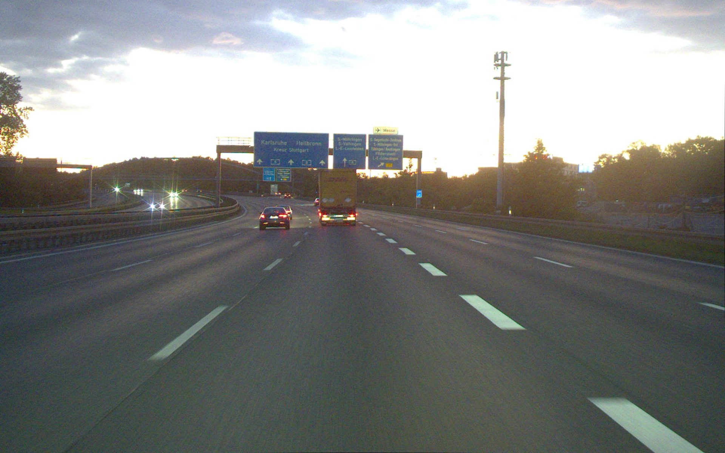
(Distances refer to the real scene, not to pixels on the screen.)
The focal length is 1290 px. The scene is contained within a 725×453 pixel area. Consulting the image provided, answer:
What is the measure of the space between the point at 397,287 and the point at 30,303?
21.3 feet

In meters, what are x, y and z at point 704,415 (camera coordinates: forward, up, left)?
(9.29, -1.38, -2.47)

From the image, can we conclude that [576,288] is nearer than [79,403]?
No

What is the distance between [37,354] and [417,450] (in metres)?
6.23

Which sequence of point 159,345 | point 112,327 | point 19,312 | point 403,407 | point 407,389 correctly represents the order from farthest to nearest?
point 19,312 → point 112,327 → point 159,345 → point 407,389 → point 403,407

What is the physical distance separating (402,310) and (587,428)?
925cm

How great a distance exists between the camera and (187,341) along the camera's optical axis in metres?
14.2

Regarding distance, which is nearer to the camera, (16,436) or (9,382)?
(16,436)

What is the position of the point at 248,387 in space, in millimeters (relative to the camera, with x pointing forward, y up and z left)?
(10674, -1361, 921)

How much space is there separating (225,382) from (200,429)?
224 centimetres

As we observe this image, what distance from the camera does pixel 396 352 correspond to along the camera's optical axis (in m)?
12.9

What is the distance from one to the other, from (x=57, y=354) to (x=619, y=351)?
570 cm

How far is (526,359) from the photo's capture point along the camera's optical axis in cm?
1249

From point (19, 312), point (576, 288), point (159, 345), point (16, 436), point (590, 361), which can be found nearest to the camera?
point (16, 436)

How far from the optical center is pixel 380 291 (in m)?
21.7

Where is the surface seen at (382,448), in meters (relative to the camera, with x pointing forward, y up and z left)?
(7.97, -1.39, -0.14)

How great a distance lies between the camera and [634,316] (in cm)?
1707

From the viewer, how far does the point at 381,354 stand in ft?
42.2

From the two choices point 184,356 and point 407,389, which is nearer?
point 407,389

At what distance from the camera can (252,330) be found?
49.5 ft

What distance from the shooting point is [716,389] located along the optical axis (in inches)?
416

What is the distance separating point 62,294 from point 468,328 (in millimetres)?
8750

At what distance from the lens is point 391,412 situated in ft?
30.8
